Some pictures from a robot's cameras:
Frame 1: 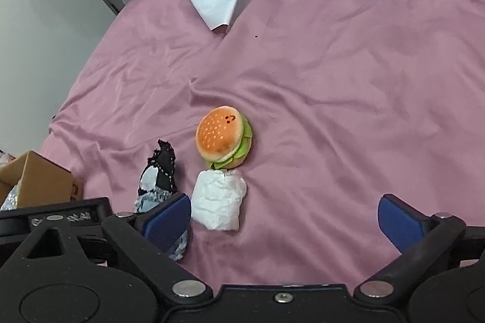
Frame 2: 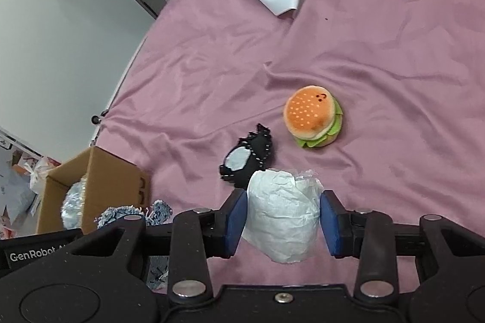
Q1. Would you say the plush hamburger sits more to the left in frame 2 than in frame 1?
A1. no

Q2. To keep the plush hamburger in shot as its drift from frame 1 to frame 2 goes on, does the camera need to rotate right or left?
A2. right

